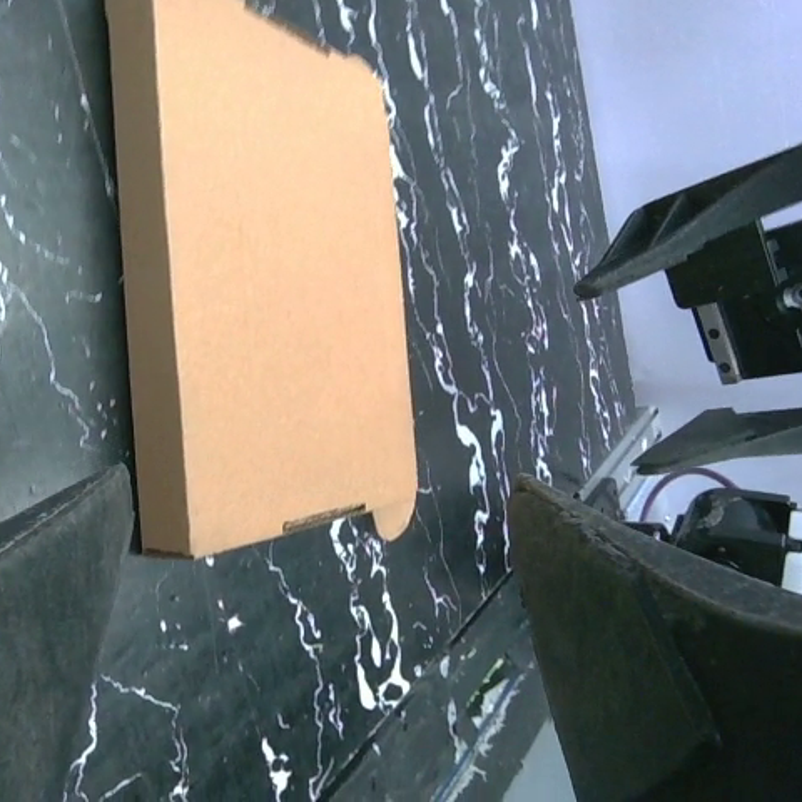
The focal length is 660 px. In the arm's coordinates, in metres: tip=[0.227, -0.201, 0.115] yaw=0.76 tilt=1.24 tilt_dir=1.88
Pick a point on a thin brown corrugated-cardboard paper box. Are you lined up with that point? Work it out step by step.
Thin brown corrugated-cardboard paper box: at (274, 413)
Spot straight below the gripper: (75, 491)
Gap right in the picture ~ 0.058 m
Gap up in the picture ~ 0.029 m
Picture right, in the arm's axes = (cos(yaw), sin(yaw)) = (cos(0.76), sin(0.76)) = (0.725, 0.689)
Picture up, in the arm's axes = (-sin(yaw), cos(yaw)) = (-0.689, 0.725)
Move = gap right * picture right + gap up * picture up = 0.058 * (0.725, 0.689) + 0.029 * (-0.689, 0.725) = (0.022, 0.061) m
Goal = tip + move = (0.227, -0.201) + (0.022, 0.061) = (0.249, -0.140) m
Distance to move = sqrt(0.022**2 + 0.061**2) = 0.065 m
Lined up (within 0.02 m)? 0.065 >= 0.02, so no
